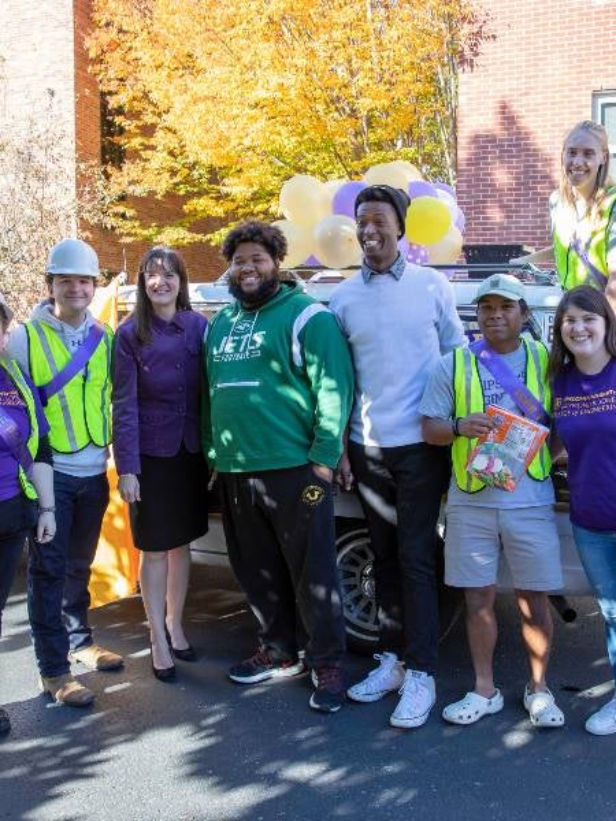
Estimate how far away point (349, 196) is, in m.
6.28
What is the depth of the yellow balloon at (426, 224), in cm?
587.9
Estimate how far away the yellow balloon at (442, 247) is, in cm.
602.7
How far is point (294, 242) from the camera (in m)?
6.35
